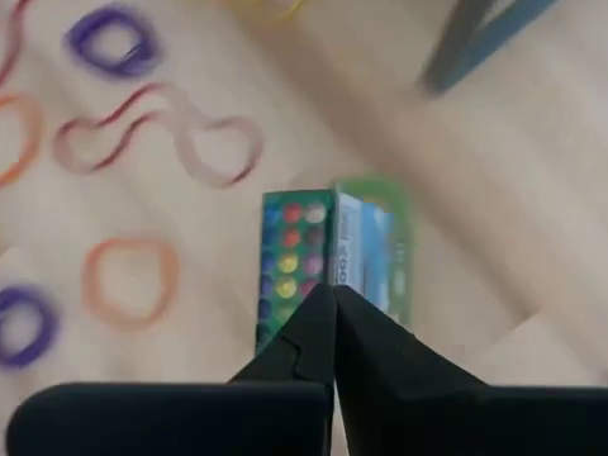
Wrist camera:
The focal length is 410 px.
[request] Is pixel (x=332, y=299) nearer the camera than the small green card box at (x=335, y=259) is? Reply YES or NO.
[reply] YES
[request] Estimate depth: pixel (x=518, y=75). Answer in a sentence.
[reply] The estimated depth of pixel (x=518, y=75) from the camera is 24.2 centimeters.
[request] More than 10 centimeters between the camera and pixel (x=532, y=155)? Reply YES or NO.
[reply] YES
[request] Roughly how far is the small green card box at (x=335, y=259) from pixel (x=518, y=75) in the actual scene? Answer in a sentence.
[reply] As the crow flies, the small green card box at (x=335, y=259) to pixel (x=518, y=75) is 19.0 centimeters.
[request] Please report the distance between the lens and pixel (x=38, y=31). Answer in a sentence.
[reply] The z-distance from the camera to pixel (x=38, y=31) is 27.0 centimeters.
